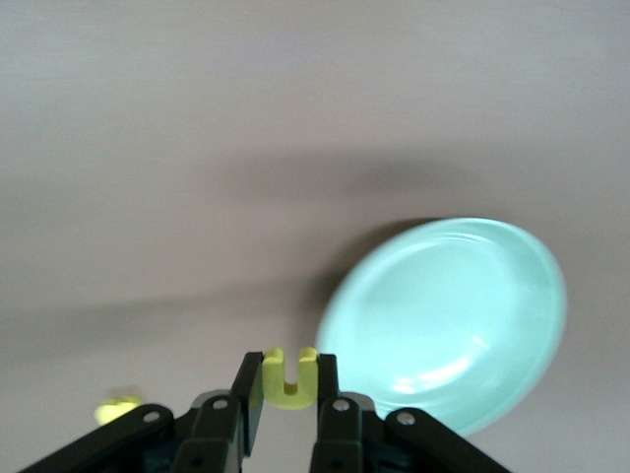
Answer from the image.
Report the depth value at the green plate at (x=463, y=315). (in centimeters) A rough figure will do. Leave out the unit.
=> 31
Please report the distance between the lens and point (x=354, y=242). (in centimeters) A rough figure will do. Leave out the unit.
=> 28
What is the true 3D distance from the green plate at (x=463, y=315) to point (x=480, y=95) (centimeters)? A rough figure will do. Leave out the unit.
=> 17
